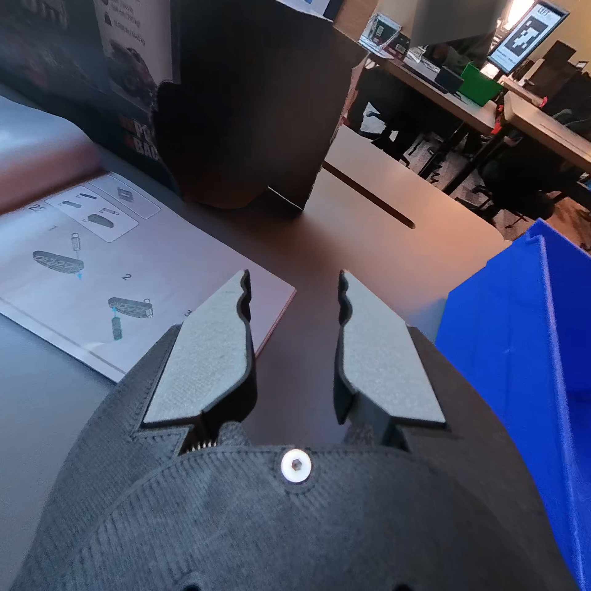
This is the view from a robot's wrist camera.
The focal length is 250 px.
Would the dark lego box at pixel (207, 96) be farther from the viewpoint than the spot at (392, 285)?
No
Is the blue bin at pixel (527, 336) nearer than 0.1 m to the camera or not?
No
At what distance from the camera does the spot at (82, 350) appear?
About 141 mm from the camera.
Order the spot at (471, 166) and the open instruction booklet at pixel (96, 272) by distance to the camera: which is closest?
It looks like the open instruction booklet at pixel (96, 272) is nearer.
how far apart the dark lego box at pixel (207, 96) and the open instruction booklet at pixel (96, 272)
About 144 mm apart.
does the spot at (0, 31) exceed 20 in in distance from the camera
No
